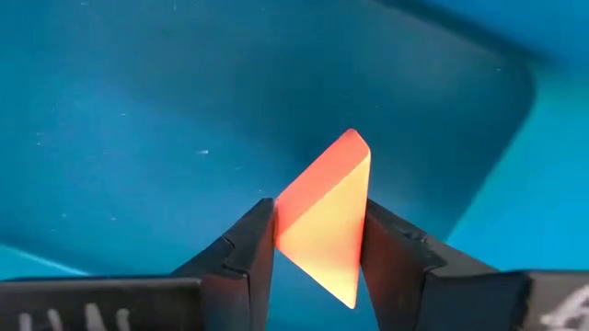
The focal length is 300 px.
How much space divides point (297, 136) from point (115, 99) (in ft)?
0.273

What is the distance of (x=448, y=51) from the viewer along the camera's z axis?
0.388 feet

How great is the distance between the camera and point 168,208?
149 millimetres

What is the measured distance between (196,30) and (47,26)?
64 millimetres

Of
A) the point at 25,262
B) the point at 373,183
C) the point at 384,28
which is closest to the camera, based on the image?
the point at 384,28

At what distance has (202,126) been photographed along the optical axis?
0.135m

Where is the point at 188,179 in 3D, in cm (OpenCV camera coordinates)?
(-5.1, 0.8, 14.4)

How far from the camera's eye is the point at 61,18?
0.405ft

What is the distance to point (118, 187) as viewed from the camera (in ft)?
0.481

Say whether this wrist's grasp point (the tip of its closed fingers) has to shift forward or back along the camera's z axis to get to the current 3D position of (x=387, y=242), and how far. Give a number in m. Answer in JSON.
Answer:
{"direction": "back", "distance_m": 0.032}

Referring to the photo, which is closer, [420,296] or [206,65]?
[420,296]

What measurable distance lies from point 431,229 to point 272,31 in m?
0.116

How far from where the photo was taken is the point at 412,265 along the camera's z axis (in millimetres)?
66

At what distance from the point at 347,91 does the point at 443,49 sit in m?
0.041

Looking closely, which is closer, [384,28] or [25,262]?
[384,28]

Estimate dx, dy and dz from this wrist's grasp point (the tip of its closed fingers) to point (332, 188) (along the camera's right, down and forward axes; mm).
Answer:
(1, -11, -18)

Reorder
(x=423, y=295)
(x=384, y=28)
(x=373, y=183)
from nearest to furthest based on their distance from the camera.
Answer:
(x=423, y=295), (x=384, y=28), (x=373, y=183)

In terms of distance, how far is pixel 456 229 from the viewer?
0.140 meters

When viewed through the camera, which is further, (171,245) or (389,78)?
(171,245)

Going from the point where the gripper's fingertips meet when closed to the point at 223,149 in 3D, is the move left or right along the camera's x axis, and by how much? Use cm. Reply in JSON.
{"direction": "left", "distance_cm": 4.3}

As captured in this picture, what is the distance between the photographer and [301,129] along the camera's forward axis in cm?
13.3

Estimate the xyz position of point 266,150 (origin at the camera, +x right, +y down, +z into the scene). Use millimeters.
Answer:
(-12, -6, 137)

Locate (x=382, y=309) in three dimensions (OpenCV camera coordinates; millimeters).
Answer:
(24, 40, 82)

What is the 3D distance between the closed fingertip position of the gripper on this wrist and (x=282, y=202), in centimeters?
1.6

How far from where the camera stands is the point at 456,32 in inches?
4.47

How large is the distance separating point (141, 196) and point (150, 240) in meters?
0.025
